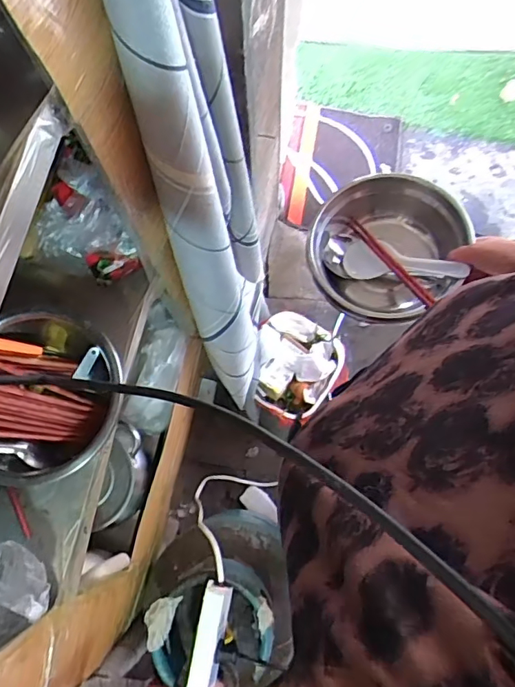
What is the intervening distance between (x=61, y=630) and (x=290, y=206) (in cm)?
149.2

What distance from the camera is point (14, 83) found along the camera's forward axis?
1.325 ft

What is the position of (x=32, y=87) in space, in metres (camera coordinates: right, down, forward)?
(-0.179, -0.203, 0.405)

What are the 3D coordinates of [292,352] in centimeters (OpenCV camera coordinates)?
(9.0, 2.2, 129.3)

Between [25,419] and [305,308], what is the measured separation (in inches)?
42.40

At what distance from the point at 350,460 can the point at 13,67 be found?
15.43 inches

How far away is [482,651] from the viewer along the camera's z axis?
5.49 inches

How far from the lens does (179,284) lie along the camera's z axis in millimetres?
807

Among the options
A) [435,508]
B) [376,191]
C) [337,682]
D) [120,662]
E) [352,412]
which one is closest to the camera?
[337,682]

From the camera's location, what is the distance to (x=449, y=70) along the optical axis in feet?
6.262

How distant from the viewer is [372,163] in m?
1.900

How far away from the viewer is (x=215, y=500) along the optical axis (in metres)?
1.476

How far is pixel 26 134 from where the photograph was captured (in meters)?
0.367

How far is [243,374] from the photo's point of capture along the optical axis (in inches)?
43.35

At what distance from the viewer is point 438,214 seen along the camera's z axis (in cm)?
71.4

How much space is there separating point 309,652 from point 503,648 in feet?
0.270

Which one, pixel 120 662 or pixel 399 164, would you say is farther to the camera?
pixel 399 164

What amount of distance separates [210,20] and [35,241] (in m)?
0.414

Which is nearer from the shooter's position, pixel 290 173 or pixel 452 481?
pixel 452 481

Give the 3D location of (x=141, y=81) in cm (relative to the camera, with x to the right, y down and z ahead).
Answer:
(-9.5, -21.5, 41.9)

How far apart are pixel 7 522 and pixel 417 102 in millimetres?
1893

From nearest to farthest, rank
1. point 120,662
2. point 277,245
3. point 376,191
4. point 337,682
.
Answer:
point 337,682
point 376,191
point 120,662
point 277,245

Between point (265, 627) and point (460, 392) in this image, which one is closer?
point (460, 392)
